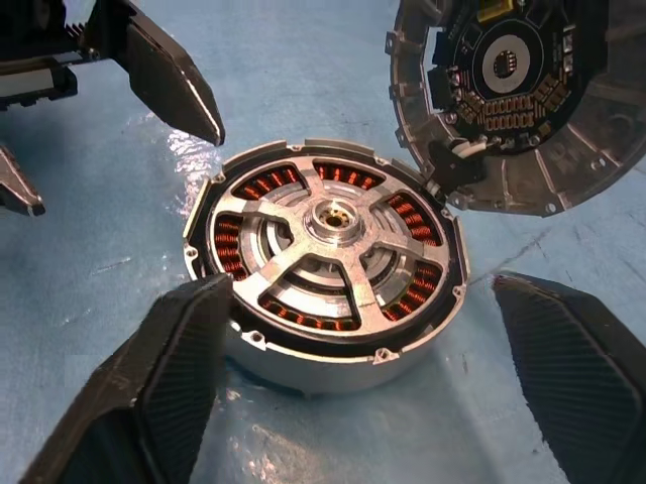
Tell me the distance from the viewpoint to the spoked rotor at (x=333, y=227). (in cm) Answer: Approximately 13.3 cm.
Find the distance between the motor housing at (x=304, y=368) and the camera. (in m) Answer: Approximately 0.114 m.
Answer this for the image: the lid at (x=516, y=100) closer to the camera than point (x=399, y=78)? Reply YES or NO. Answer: YES.
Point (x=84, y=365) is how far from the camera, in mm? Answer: Approximately 128 mm.
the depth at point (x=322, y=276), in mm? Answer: Approximately 127 mm.
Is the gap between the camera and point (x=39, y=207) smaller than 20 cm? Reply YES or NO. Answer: YES.
